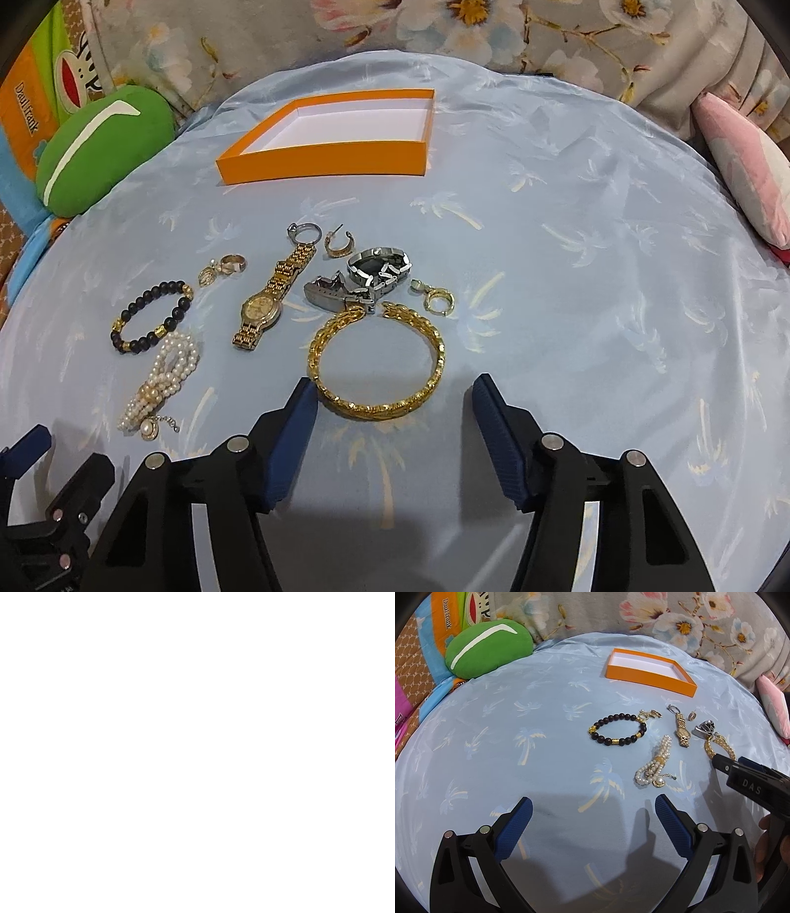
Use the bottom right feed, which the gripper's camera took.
[request] Pick the nearer of the point at [494, 810] and the point at [694, 755].
(A) the point at [694, 755] (B) the point at [494, 810]
[reply] (B) the point at [494, 810]
[request] depth from camera for the point at [486, 739]
(A) 168 millimeters (B) 811 millimeters (C) 77 millimeters (D) 370 millimeters
[reply] (A) 168 millimeters
[request] Report the point-to-point distance between the point at [509, 747] and the green cushion at [488, 647].
(A) 788 millimeters (B) 2357 millimeters (C) 1362 millimeters (D) 455 millimeters
[reply] (D) 455 millimeters
[request] Depth estimate for the green cushion at [488, 647], please.
(A) 685 millimeters (B) 323 millimeters (C) 1451 millimeters (D) 3074 millimeters
[reply] (B) 323 millimeters
[request] What's the distance from my viewpoint to the point at [565, 686]?
(A) 149 millimeters (B) 267 millimeters
[reply] (B) 267 millimeters
[request] Compute the norm of the vector from the point at [565, 686] to the point at [549, 861].
(A) 29 millimeters (B) 274 millimeters (C) 61 millimeters (D) 129 millimeters
[reply] (B) 274 millimeters
